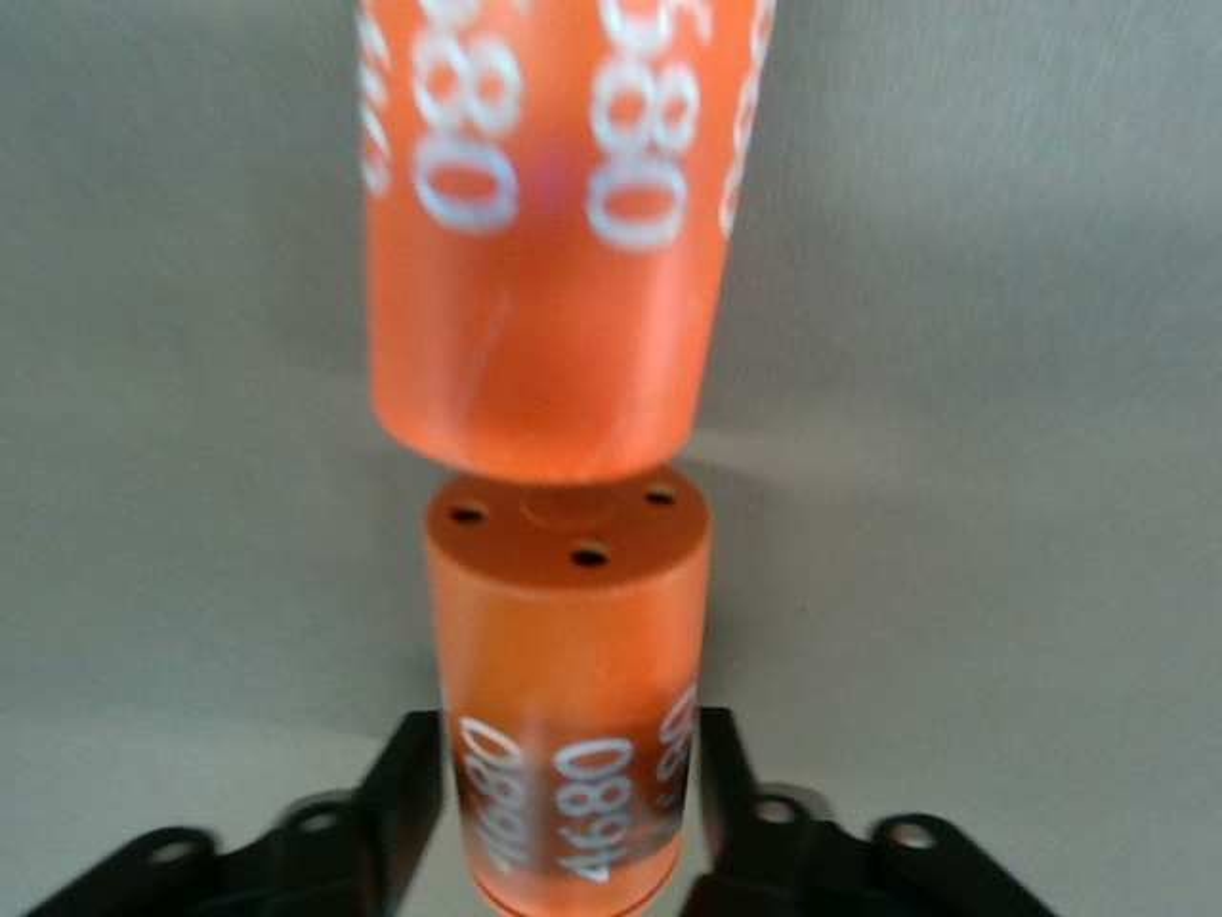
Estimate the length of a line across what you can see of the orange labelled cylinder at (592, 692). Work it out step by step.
Physical size ≈ 4.1 cm
Opposite edges: (443, 692), (695, 692)
Size in pixels = 695 - 443 = 252 px
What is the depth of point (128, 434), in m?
0.13
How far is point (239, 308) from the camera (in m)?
0.12
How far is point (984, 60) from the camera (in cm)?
10.7
